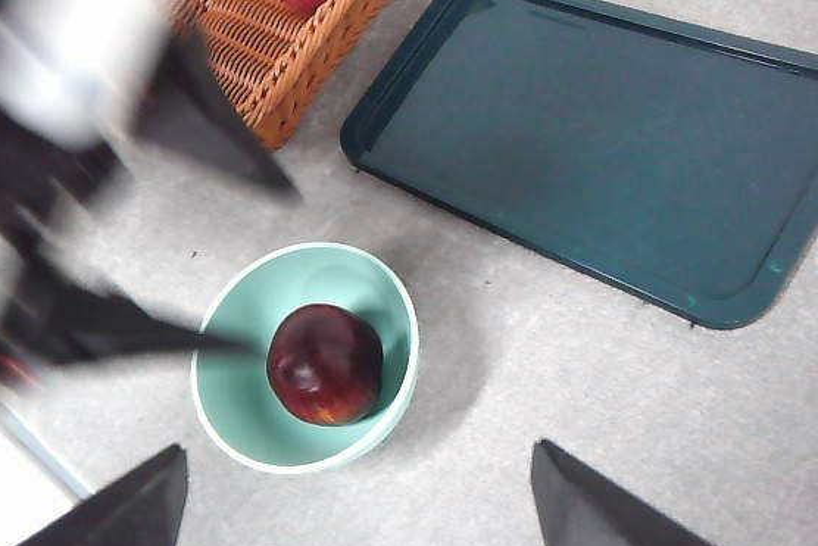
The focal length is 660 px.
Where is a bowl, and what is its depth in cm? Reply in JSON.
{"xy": [227, 396], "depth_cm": 33.5}
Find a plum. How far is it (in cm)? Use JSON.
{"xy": [325, 364], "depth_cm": 30.6}
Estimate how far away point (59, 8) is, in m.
0.189
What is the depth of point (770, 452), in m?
0.295
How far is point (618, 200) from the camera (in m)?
0.360
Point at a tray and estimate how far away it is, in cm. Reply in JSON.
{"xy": [598, 130], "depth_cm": 38.1}
